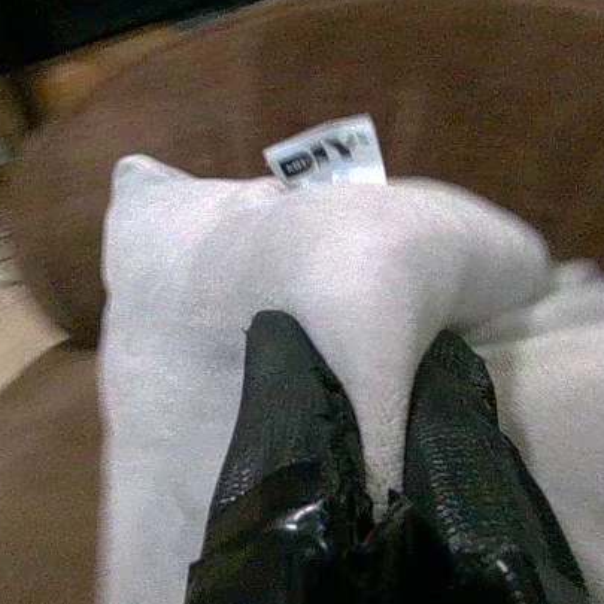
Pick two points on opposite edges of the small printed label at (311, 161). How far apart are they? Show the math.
Actual size ≈ 11.9 cm
Opposite edges: (272, 170), (378, 148)
Apparent size = √((378 - 272)² + (170 - 148)²) = 108 px
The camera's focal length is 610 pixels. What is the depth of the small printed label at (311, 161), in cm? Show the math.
Depth = focal length · actual size / apparent size = 610 · 11.9 / 108 = 67.2 cm
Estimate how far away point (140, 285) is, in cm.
13.6
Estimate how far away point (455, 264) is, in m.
0.089
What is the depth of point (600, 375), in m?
0.084
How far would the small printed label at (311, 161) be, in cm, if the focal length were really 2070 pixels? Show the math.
Depth = focal length · actual size / apparent size = 2070 · 11.9 / 108 = 228.1 cm
